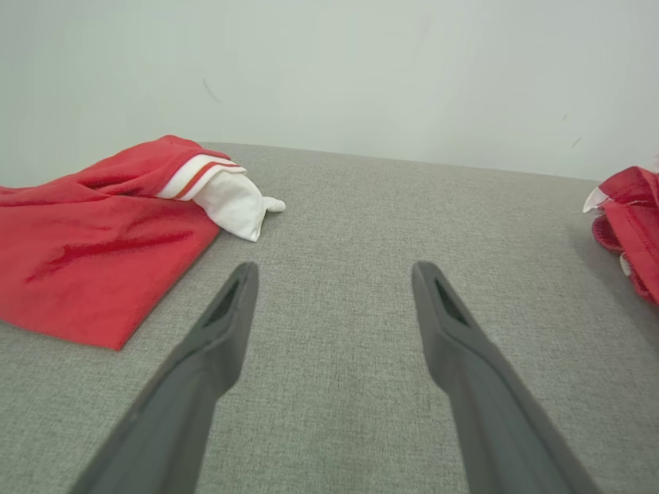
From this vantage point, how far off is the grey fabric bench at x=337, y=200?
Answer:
328 mm, roughly.
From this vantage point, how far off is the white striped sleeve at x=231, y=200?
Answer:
258 mm, roughly.
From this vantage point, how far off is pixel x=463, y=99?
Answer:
551 mm, roughly.
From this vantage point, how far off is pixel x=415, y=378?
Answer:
192 mm, roughly.
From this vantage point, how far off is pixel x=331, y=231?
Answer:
284 mm, roughly.
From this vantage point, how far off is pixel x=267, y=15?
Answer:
511 mm, roughly.
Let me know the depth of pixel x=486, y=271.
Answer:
255 mm or so.
